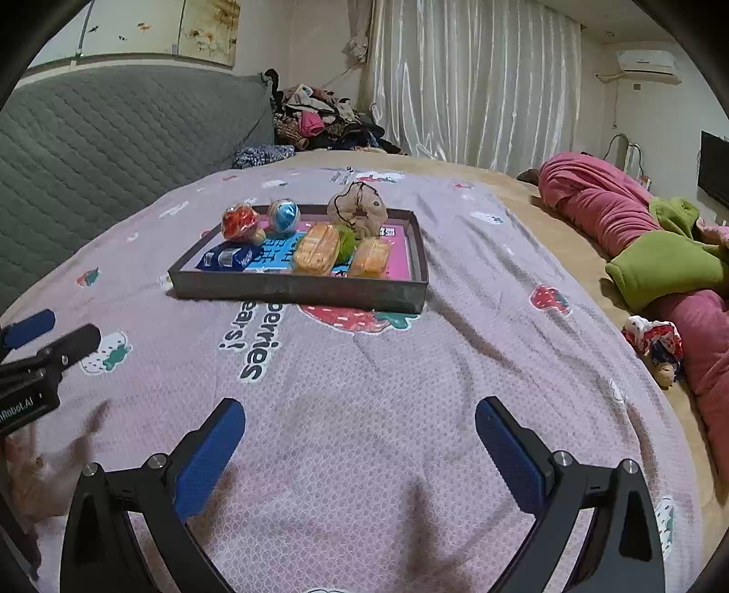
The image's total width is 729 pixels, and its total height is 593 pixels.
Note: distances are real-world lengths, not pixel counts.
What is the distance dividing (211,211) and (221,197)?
3.98 inches

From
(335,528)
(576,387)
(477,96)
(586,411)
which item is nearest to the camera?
(335,528)

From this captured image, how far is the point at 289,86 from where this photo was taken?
190.2 centimetres

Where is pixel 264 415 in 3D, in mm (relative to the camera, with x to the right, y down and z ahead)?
(-64, 63, 168)

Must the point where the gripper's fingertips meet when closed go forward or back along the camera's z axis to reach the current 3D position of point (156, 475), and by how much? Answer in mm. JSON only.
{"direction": "back", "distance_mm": 75}

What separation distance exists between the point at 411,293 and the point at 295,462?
0.190 meters

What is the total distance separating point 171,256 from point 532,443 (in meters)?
0.476

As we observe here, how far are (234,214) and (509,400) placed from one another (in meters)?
0.359

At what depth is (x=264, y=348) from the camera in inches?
8.85

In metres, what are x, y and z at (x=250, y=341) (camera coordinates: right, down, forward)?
(-0.098, 0.020, 0.233)

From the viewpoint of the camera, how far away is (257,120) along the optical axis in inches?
48.10

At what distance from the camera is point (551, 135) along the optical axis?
1910mm

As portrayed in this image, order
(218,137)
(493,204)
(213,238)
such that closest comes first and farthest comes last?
(213,238)
(493,204)
(218,137)

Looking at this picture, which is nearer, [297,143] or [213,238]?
[213,238]

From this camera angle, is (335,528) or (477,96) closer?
(335,528)

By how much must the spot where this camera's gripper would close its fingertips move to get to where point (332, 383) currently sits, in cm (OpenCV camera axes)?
(-2.2, 0.9, 6.5)

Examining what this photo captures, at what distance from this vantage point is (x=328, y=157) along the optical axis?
120.7 cm

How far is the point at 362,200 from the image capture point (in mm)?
396

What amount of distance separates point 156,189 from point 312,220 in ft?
2.271

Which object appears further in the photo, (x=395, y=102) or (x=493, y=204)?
(x=395, y=102)

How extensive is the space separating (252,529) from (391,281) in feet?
0.765

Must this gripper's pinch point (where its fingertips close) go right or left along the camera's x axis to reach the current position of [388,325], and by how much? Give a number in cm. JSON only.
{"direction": "right", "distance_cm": 2.4}

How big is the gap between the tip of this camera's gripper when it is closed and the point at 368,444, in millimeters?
48

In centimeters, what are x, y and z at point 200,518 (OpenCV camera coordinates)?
(-8.9, 11.0, 10.5)

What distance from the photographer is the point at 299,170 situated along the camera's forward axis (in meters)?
0.808

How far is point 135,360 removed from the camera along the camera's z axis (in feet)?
0.646

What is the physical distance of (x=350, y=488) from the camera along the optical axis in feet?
0.441
